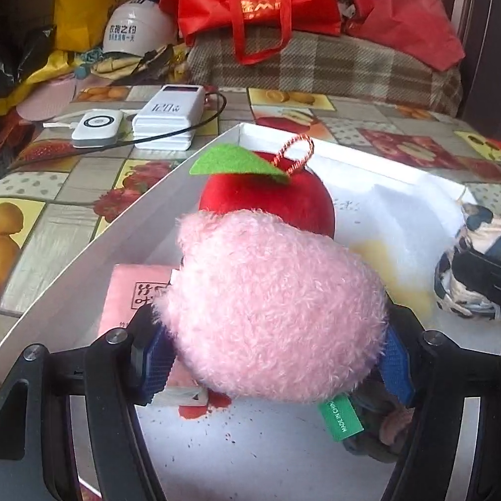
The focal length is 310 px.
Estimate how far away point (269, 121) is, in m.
0.441
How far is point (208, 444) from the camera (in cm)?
10.4
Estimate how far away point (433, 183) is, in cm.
26.5
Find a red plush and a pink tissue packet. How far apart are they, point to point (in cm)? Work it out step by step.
Red plush: at (301, 201), depth ≈ 13.1 cm
Pink tissue packet: at (133, 286), depth ≈ 13.4 cm
Offset across the image ≈ 9.0 cm
Depth offset = 13.4 - 13.1 = 0.3 cm
Total distance = sqrt(offset across the image^2 + depth offset^2) = sqrt(9.0^2 + 0.3^2) = 9.0 cm
